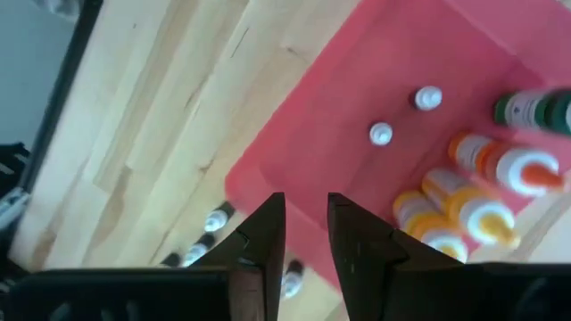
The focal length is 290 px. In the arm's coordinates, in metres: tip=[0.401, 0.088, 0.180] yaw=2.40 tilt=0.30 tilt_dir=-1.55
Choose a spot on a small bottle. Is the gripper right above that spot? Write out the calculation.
Small bottle: at (473, 209)
Spot straight below the gripper: (334, 152)
Offset right in the image: about 0.095 m
Offset up in the image: about -0.025 m
Image right, in the arm's axes = (cos(yaw), sin(yaw)) = (cos(2.40), sin(2.40)) = (-0.737, 0.675)
Image up, in the arm's axes = (-sin(yaw), cos(yaw)) = (-0.675, -0.737)
Move = offset right * image right + offset up * image up = 0.095 * (-0.737, 0.675) + (-0.025) * (-0.675, -0.737) = (-0.053, 0.083) m
Target = tip + move = (0.401, 0.088) + (-0.053, 0.083) = (0.348, 0.171) m
Distance to move = sqrt((-0.053)^2 + 0.083^2) = 0.098 m
Lined up (within 0.02 m)? 0.098 >= 0.02, so no
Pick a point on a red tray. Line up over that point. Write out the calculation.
Red tray: at (480, 48)
Spot straight below the gripper: (334, 152)
Offset right in the image: about 0.124 m
Offset up in the image: about 0.094 m
Image right, in the arm's axes = (cos(yaw), sin(yaw)) = (cos(2.40), sin(2.40)) = (-0.737, 0.675)
Image up, in the arm's axes = (-sin(yaw), cos(yaw)) = (-0.675, -0.737)
Move = offset right * image right + offset up * image up = 0.124 * (-0.737, 0.675) + 0.094 * (-0.675, -0.737) = (-0.155, 0.014) m
Target = tip + move = (0.401, 0.088) + (-0.155, 0.014) = (0.246, 0.102) m
Distance to move = sqrt((-0.155)^2 + 0.014^2) = 0.156 m
Lined up already (within 0.02 m)? 0.156 >= 0.02, so no
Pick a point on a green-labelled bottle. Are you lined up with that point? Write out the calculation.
Green-labelled bottle: at (536, 110)
Spot straight below the gripper: (334, 152)
Offset right in the image: about 0.139 m
Offset up in the image: about 0.039 m
Image right, in the arm's axes = (cos(yaw), sin(yaw)) = (cos(2.40), sin(2.40)) = (-0.737, 0.675)
Image up, in the arm's axes = (-sin(yaw), cos(yaw)) = (-0.675, -0.737)
Move = offset right * image right + offset up * image up = 0.139 * (-0.737, 0.675) + 0.039 * (-0.675, -0.737) = (-0.129, 0.065) m
Target = tip + move = (0.401, 0.088) + (-0.129, 0.065) = (0.272, 0.153) m
Distance to move = sqrt((-0.129)^2 + 0.065^2) = 0.144 m
Lined up (within 0.02 m)? 0.144 >= 0.02, so no
